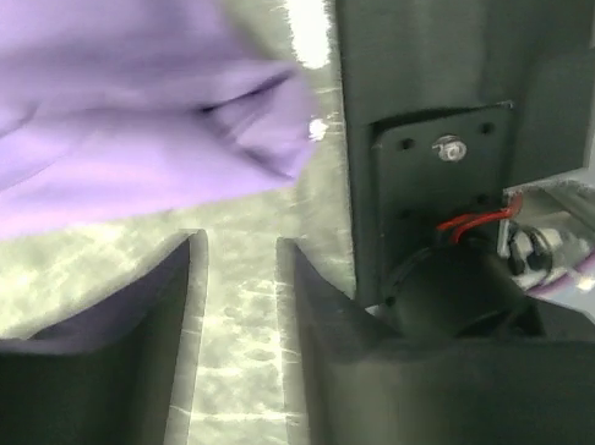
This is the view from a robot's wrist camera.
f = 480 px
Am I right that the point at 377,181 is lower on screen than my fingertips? No.
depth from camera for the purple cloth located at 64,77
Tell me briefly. That's 8.0 inches.
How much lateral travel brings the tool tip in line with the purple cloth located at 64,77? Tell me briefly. 3.1 inches left or so.
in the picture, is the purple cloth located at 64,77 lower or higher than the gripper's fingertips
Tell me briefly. The purple cloth located at 64,77 is higher in the picture.
